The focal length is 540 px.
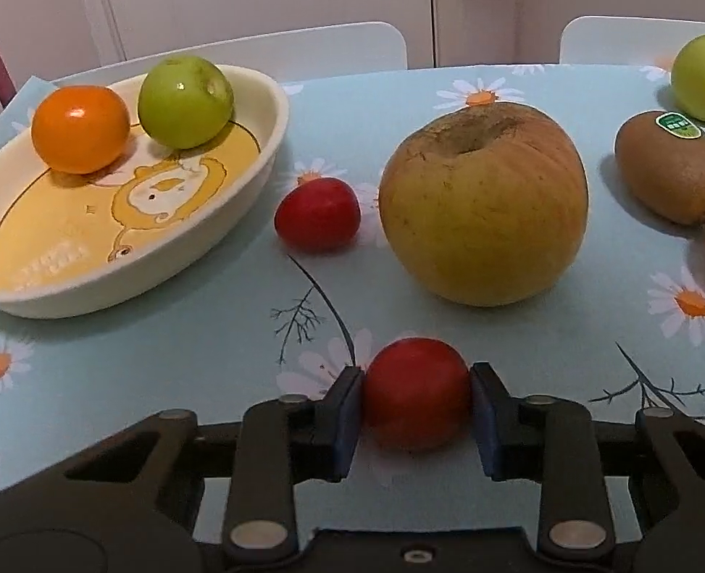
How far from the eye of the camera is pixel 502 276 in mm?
160

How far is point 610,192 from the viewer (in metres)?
0.227

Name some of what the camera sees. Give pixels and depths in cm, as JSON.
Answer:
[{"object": "big yellow-red apple", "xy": [483, 205], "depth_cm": 15.0}, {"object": "light blue daisy cloth", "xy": [135, 371], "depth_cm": 19.3}, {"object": "small red fruit", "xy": [416, 393], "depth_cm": 13.7}, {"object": "green apple", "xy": [184, 101], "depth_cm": 25.9}]

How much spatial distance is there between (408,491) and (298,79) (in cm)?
27.7

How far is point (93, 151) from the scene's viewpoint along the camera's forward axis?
26.7 centimetres

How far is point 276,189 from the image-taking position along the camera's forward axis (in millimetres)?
262

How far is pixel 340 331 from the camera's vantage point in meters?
0.194

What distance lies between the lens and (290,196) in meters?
0.217

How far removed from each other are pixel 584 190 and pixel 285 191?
14.7 centimetres

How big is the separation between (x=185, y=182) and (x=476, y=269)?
0.170 m

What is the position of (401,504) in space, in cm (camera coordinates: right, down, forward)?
(1.3, 6.2, 14.5)

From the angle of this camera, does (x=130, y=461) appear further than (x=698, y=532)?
Yes

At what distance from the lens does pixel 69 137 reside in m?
0.258

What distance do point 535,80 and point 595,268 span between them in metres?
0.167

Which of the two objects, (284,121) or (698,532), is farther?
(284,121)

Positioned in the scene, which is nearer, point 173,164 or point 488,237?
point 488,237

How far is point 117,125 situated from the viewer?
0.273 metres

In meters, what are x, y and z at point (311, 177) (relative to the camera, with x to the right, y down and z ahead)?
(-0.021, -0.054, 0.266)
